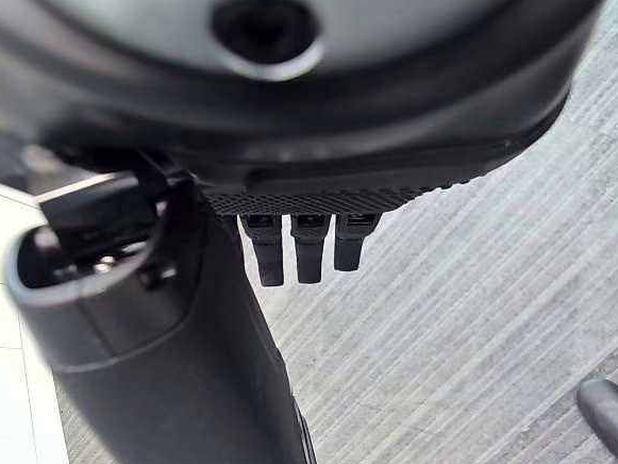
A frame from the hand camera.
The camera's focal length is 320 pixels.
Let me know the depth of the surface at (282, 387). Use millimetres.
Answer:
About 75 millimetres.
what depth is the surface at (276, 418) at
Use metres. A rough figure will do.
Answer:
About 0.07 metres.
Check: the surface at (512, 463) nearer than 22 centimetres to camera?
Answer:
No.
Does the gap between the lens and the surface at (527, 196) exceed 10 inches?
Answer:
Yes.
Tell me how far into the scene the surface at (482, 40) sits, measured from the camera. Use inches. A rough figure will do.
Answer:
About 2 inches.
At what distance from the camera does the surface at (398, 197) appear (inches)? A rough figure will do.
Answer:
About 4 inches.
